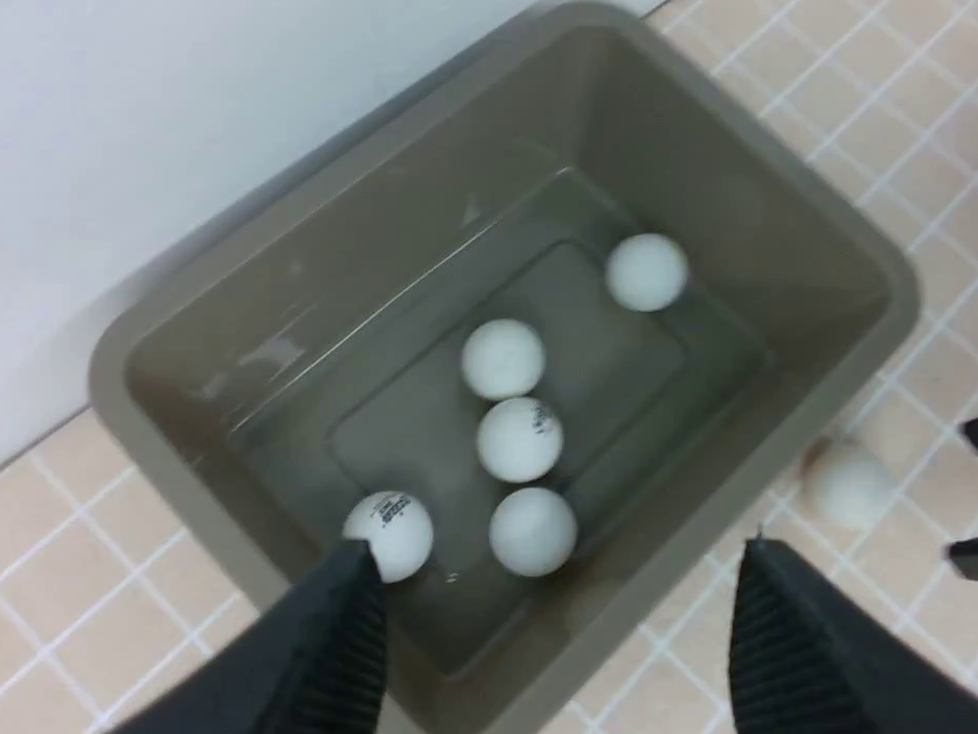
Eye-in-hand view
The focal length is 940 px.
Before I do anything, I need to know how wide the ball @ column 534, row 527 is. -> around 1.5 inches
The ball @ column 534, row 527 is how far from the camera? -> around 15.9 inches
